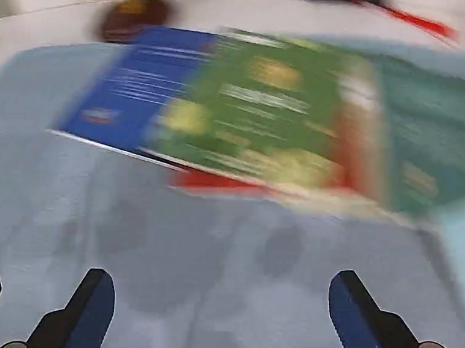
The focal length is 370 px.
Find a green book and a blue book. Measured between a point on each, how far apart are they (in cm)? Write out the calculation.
Green book: pixel (256, 113), depth ≈ 37.6 cm
Blue book: pixel (116, 115), depth ≈ 40.6 cm
Offset across the image ≈ 15.4 cm
Depth offset = 40.6 - 37.6 = 3.0 cm
Distance = √(offset across the image² + depth offset²) = √(15.4² + 3.0²) = 15.7 cm
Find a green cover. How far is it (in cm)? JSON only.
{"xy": [444, 153], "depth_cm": 34.1}
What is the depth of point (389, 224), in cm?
30.8
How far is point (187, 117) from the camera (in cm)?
38.1
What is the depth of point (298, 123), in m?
0.364
